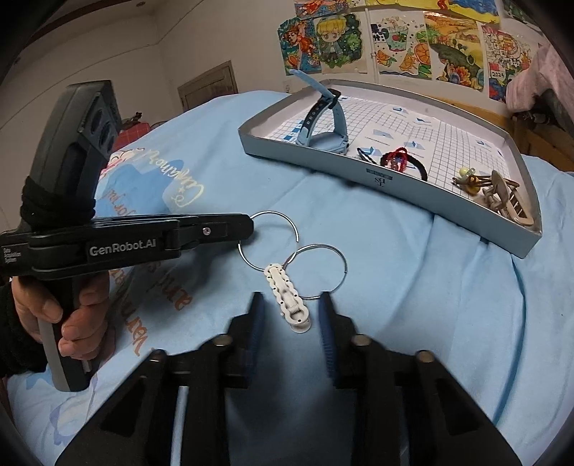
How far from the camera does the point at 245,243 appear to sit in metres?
0.168

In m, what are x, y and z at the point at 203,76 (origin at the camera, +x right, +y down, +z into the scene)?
(-0.714, -1.384, 1.359)

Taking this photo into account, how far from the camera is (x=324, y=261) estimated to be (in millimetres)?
145

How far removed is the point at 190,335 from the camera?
0.109 metres

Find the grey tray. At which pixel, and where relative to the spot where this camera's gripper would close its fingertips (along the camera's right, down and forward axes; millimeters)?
[391,186], offset (85, -83, 39)

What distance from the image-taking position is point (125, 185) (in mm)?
256

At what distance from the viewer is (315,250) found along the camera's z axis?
15.3cm

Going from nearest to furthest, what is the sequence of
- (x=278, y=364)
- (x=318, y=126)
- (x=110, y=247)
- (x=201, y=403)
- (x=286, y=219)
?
1. (x=201, y=403)
2. (x=110, y=247)
3. (x=278, y=364)
4. (x=286, y=219)
5. (x=318, y=126)

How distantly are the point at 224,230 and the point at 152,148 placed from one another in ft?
0.990

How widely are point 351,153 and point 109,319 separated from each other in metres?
0.272

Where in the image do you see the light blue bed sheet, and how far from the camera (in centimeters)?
(413,294), 11.2 centimeters

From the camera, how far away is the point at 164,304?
0.128 m

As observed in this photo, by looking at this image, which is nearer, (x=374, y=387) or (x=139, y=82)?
(x=374, y=387)

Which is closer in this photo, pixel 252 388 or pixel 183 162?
pixel 252 388

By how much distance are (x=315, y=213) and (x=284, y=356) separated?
118 mm

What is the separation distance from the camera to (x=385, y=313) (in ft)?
0.355

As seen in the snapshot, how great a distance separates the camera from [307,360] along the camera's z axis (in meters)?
0.098

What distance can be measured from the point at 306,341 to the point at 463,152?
28.4 cm

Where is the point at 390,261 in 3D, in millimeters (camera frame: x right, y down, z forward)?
(67, 13, 135)
